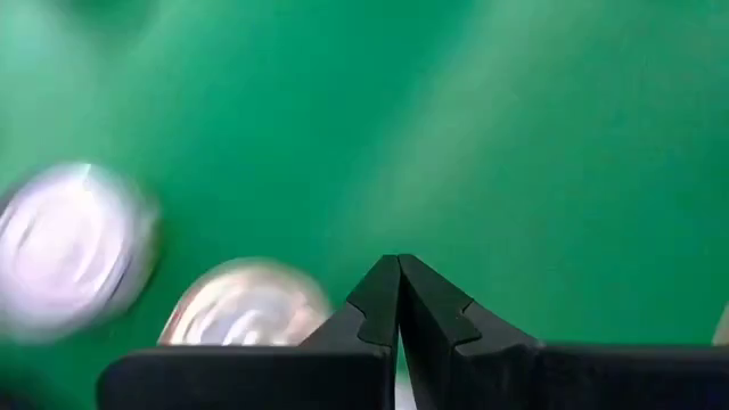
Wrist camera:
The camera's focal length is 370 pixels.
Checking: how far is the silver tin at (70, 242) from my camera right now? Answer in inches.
7.8 inches
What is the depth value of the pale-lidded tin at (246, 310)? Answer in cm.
20.6 centimeters
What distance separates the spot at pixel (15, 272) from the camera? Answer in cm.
19.5 centimeters
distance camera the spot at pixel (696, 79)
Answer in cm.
23.6 centimeters
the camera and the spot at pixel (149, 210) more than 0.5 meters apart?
No
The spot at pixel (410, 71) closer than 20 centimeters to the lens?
No
